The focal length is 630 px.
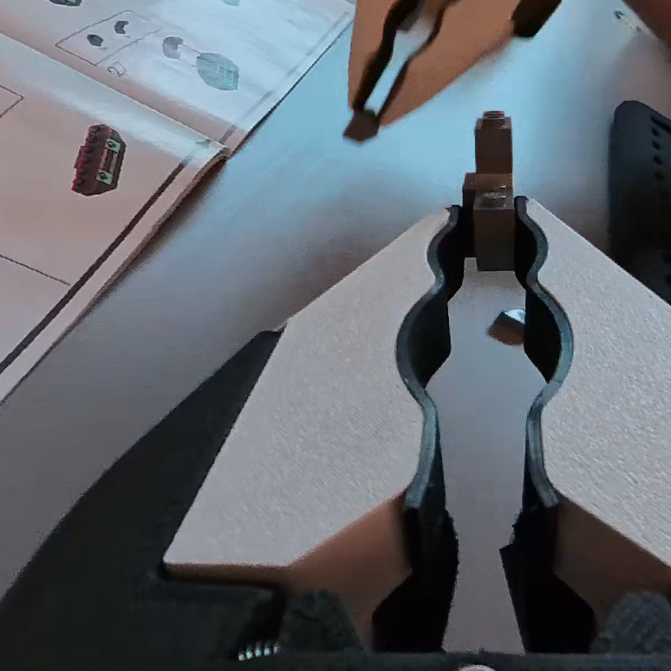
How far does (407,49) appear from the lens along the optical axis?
0.385 metres

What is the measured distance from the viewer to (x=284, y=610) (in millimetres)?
69

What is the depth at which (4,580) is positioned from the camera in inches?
7.23

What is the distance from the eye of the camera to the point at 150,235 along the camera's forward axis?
0.250m

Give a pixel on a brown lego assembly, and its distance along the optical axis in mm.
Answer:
[493, 188], 118 mm

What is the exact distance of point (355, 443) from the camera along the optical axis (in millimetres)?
81

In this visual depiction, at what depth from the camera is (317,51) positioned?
0.364 metres

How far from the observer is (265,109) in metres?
0.316

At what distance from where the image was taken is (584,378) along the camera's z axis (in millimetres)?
82
